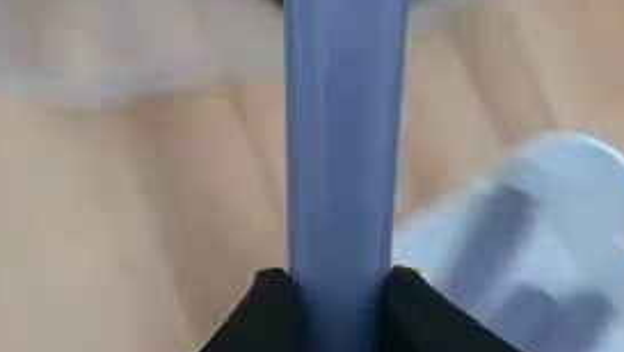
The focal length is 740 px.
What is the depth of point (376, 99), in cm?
9.3
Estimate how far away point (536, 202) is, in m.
0.292
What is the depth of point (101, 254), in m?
0.308
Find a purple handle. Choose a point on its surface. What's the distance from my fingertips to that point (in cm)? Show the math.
Where the fingertips would meet: at (353, 297), depth ≈ 10.9 cm
Purple handle: at (346, 30), depth ≈ 8.9 cm
Forward = object depth - fingertip depth = 8.9 - 10.9 = -2.0 cm
Right of the fingertips ≈ -0.3 cm
Down from the fingertips ≈ -3.5 cm
Distance = sqrt(forward^2 + right^2 + down^2) = sqrt((-2.0)^2 + (-0.3)^2 + (-3.5)^2) = 4.0 cm
